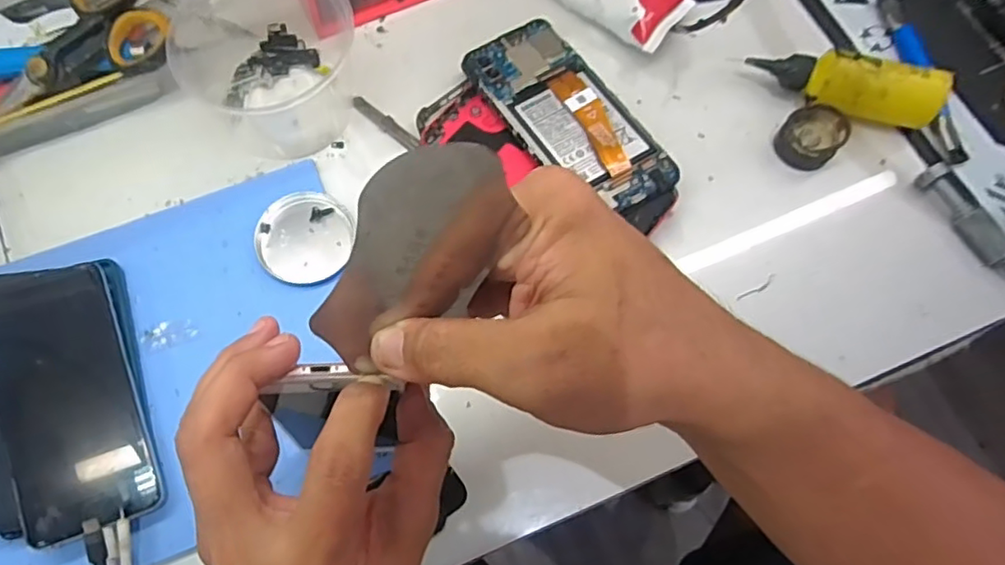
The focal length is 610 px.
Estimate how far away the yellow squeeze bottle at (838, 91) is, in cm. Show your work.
Opposite edges: (744, 61), (949, 101)
Real size parallel to the image plane ~ 14.0 cm
Apparent size = sqrt((949 - 744)**2 + (101 - 61)**2) = 209 px
Depth = focal length * real size / apparent size = 610 * 14.0 / 209 = 40.9 cm
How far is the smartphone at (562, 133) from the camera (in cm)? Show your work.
Opposite edges: (496, 39), (659, 223)
Real size parallel to the image plane ~ 16.5 cm
Apparent size = sqrt((659 - 496)**2 + (223 - 39)**2) = 246 px
Depth = focal length * real size / apparent size = 610 * 16.5 / 246 = 40.9 cm
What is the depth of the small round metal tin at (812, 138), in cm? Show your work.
Opposite edges: (833, 109), (787, 166)
Real size parallel to the image plane ~ 5.0 cm
Apparent size = sqrt((833 - 787)**2 + (166 - 109)**2) = 73 px
Depth = focal length * real size / apparent size = 610 * 5.0 / 73 = 41.8 cm
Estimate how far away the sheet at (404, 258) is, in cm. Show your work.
Opposite edges: (488, 148), (338, 354)
Real size parallel to the image plane ~ 8.5 cm
Apparent size = sqrt((488 - 338)**2 + (354 - 148)**2) = 255 px
Depth = focal length * real size / apparent size = 610 * 8.5 / 255 = 20.3 cm
